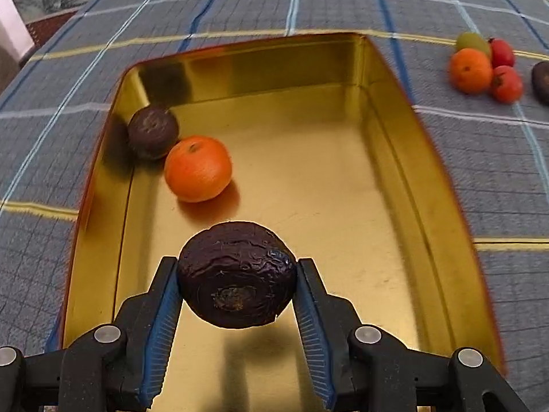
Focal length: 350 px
If a sideways scanning beam hits the red tomato seen at x=506, y=87 after the dark brown fruit seen at x=235, y=274, is it travelling toward the right or left? Answer in JSON.
=> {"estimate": "right"}
Ranked by vertical place in the image, with rank 1 nearest the top edge, which of the red tomato seen at x=506, y=87 or the dark brown fruit seen at x=235, y=274 has the higher-numbered rank? Answer in JSON.
=> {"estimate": "the dark brown fruit"}
Cropping in from just one edge, from which edge, bottom or top, would the red tomato seen at x=506, y=87 survive longer than the dark brown fruit seen at x=235, y=274? Answer in JSON.
=> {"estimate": "bottom"}
If this photo were rotated 90 degrees counterclockwise, would the dark brown fruit seen at x=235, y=274 end up above or below the red tomato seen at x=506, y=87? Answer in JSON.
=> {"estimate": "below"}
If the dark brown fruit seen at x=235, y=274 and the red tomato seen at x=506, y=87 swapped places, would the dark brown fruit seen at x=235, y=274 look smaller to the camera afterward? Answer in JSON.
=> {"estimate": "yes"}
If the camera moved only as far as the dark brown fruit seen at x=235, y=274 is away, would it still fall short of the red tomato seen at x=506, y=87? Answer in JSON.
=> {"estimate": "yes"}
